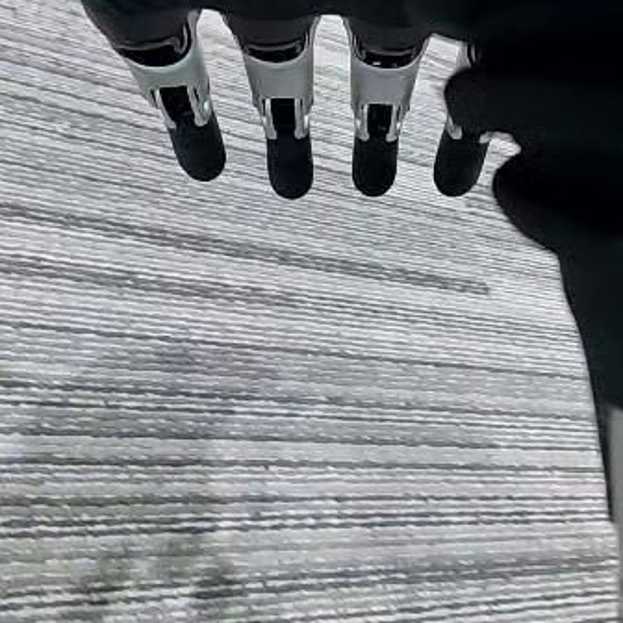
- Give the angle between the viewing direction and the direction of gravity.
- 40°
